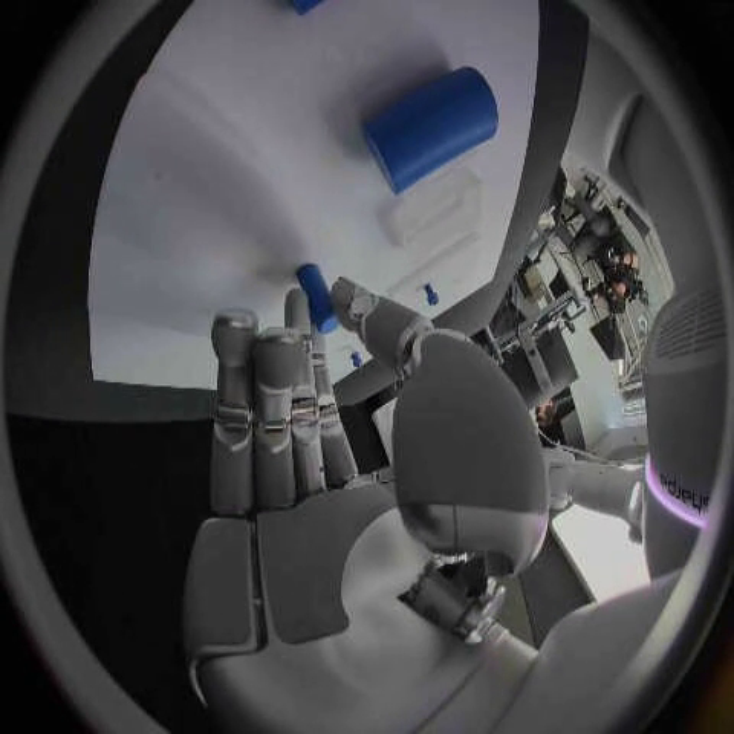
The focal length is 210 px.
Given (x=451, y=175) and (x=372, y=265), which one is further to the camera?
(x=372, y=265)

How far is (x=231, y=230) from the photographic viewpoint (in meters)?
0.090

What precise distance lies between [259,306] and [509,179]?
0.761 feet

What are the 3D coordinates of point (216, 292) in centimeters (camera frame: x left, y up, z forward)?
(10.1, 4.1, 11.6)

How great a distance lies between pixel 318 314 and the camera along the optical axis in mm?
122

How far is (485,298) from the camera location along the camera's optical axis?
1.236 ft

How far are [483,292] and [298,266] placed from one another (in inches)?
13.85

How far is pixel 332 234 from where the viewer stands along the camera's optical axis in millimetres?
125

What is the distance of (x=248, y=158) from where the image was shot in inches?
2.57

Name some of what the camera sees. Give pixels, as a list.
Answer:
- cylinder [428,126]

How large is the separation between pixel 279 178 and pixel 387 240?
91 millimetres

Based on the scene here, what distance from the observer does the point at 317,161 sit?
82 mm

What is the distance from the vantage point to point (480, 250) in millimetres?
205

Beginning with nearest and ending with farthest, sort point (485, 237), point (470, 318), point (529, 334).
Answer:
point (485, 237) < point (470, 318) < point (529, 334)

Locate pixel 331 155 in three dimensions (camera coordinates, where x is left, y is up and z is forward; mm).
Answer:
(16, 85, 81)

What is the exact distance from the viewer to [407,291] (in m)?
0.213

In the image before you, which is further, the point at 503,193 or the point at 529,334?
the point at 529,334

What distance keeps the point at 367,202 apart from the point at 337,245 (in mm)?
33
